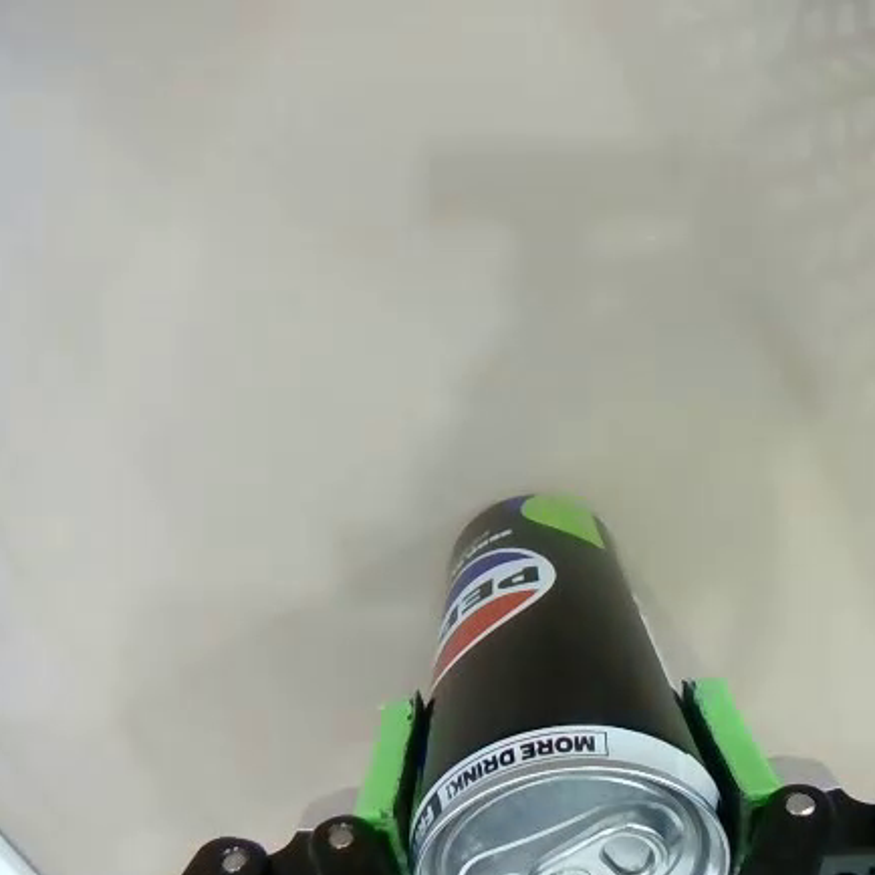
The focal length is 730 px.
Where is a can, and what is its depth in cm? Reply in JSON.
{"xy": [569, 841], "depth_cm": 11.0}
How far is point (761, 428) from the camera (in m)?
0.232
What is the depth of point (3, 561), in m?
0.229
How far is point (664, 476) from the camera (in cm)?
23.5
